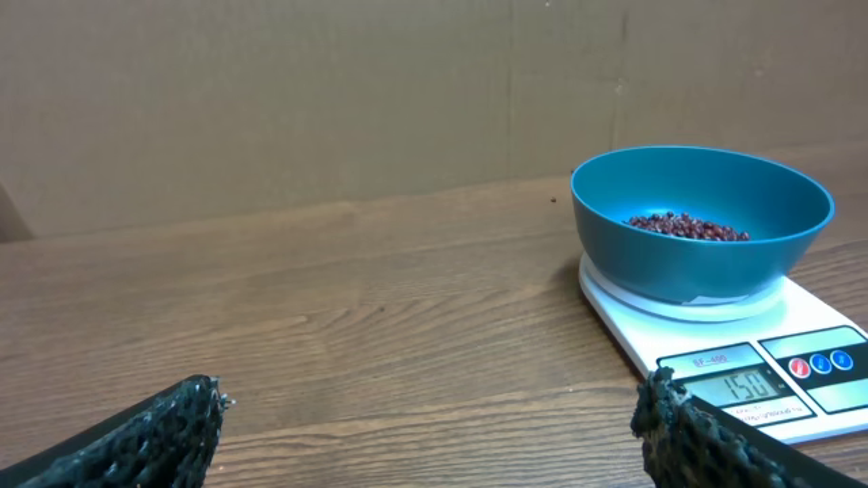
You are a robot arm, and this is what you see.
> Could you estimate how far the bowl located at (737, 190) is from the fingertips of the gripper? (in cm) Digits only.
37.8
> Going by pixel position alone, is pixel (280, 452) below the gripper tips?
yes
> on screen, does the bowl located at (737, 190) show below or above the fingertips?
above
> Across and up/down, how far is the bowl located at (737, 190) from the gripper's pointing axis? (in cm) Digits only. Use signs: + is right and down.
+25.2, +4.7
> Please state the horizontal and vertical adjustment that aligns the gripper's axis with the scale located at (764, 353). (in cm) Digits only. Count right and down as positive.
+21.6, +11.7
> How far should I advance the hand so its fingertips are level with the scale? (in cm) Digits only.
15.6
